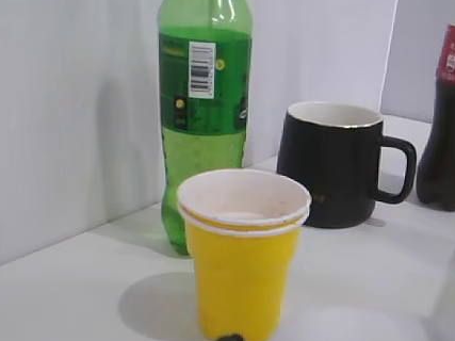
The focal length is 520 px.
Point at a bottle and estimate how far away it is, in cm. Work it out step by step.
Position in the image: (205, 31)
Opposite edges: (162, 125), (245, 125)
Apparent span = 245 - 162 = 83 px
Actual span ≈ 5.5 cm
Distance from the camera = focal length * actual span / apparent span = 520 * 5.5 / 83 = 34.5 cm
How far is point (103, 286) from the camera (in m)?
0.34
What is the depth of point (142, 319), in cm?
31.5
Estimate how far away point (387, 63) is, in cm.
78.5
